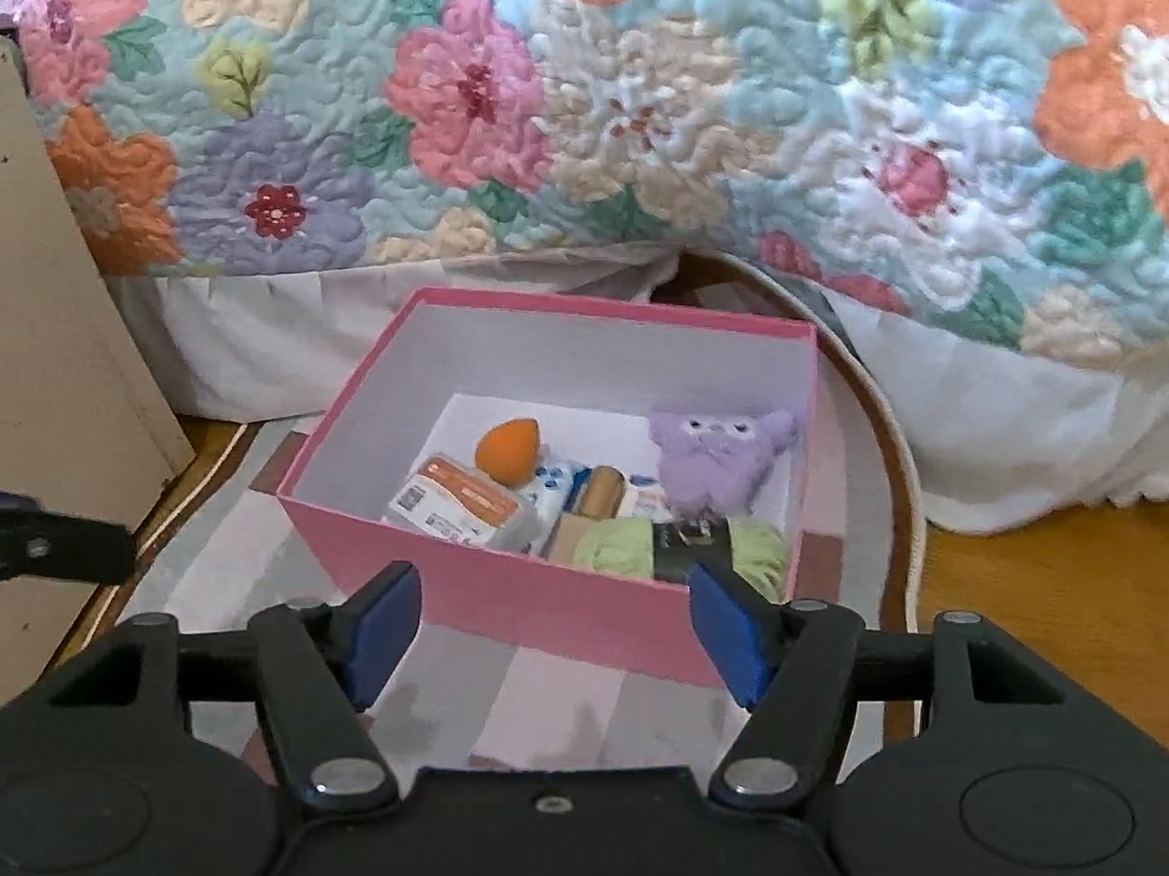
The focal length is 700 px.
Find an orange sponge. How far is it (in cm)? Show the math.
Pixel: (510, 449)
Edges: (475, 453), (540, 453)
Apparent size = 540 - 475 = 65 px
Real size ≈ 4.3 cm
Distance = focal length × real size / apparent size = 700 × 4.3 / 65 = 46.3 cm
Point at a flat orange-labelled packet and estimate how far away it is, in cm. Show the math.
Pixel: (458, 505)
Edges: (405, 483), (539, 536)
Apparent size = √((539 - 405)² + (536 - 483)²) = 144 px
Real size ≈ 9.4 cm
Distance = focal length × real size / apparent size = 700 × 9.4 / 144 = 45.7 cm
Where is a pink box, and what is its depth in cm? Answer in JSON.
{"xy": [524, 608], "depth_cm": 36.7}
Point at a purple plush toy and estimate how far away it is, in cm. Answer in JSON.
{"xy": [716, 458], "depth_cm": 42.6}
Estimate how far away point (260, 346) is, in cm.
55.2
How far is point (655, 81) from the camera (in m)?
0.345
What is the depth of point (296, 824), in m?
0.052
